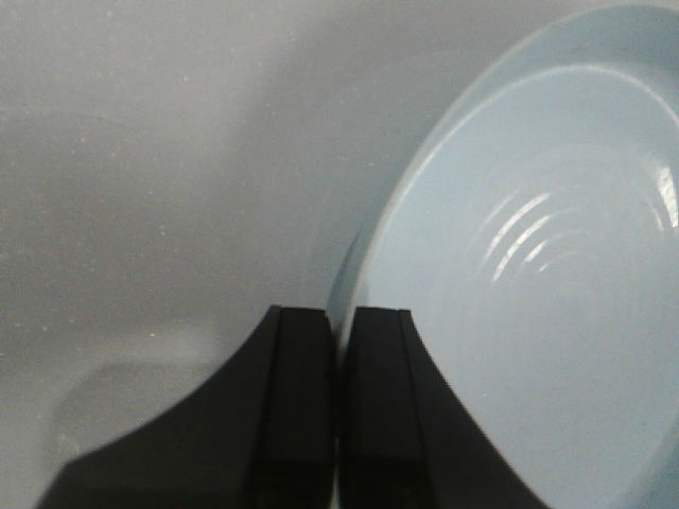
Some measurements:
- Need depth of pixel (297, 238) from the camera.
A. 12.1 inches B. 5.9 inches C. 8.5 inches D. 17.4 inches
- B. 5.9 inches
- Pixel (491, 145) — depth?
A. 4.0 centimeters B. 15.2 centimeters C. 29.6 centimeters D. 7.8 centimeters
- B. 15.2 centimeters
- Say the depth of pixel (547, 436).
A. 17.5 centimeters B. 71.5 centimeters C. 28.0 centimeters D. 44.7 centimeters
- A. 17.5 centimeters
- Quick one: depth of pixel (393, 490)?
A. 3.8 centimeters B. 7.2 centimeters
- B. 7.2 centimeters
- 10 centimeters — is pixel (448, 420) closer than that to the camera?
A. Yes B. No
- A. Yes
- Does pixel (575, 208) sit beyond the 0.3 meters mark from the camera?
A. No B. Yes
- A. No
